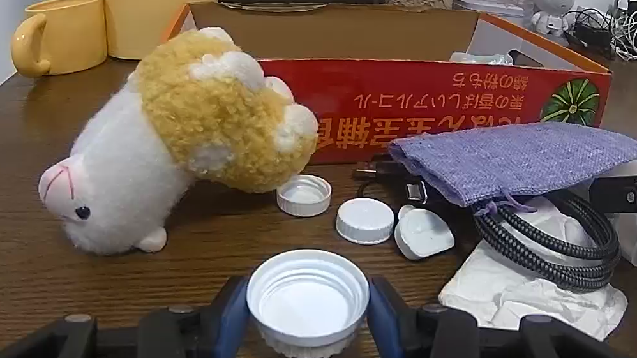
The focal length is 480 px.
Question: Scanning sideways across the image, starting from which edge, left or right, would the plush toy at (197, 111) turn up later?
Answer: Right

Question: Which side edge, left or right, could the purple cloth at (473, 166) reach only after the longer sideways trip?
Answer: Left

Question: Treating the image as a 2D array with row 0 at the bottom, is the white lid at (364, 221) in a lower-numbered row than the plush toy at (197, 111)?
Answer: Yes

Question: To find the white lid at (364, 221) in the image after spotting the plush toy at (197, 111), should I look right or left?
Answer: Right

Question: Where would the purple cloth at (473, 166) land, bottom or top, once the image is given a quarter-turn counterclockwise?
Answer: Top

